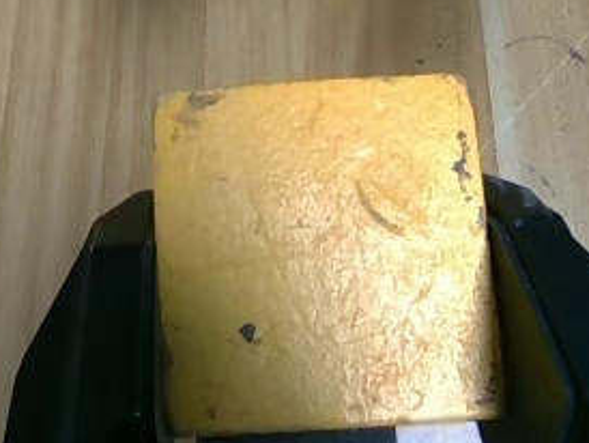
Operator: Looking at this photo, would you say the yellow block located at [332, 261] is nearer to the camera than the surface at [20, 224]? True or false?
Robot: true
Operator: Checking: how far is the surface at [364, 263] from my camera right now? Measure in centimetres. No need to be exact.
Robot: about 10 centimetres
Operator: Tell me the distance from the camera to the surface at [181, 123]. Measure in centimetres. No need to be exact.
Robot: about 11 centimetres
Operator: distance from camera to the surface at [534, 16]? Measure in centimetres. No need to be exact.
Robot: about 25 centimetres
